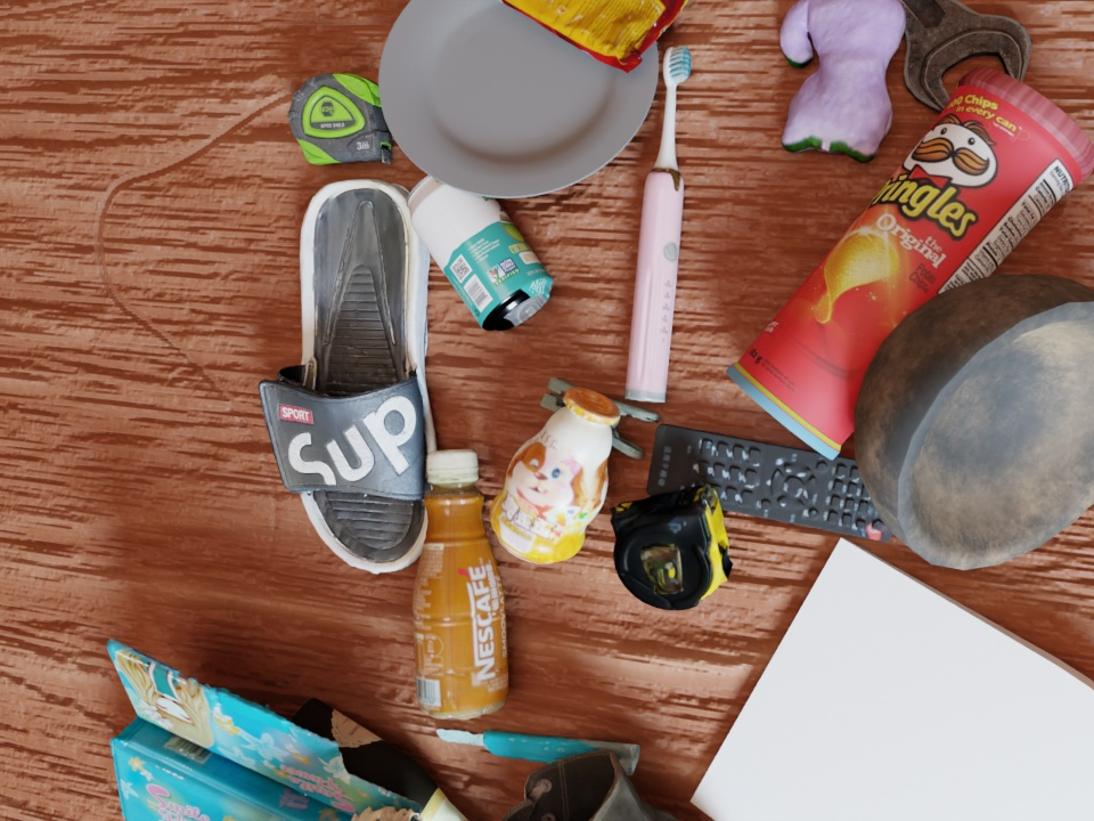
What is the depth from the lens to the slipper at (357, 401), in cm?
68.9
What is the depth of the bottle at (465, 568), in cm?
67.1
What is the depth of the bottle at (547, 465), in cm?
64.2
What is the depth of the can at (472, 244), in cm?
66.8
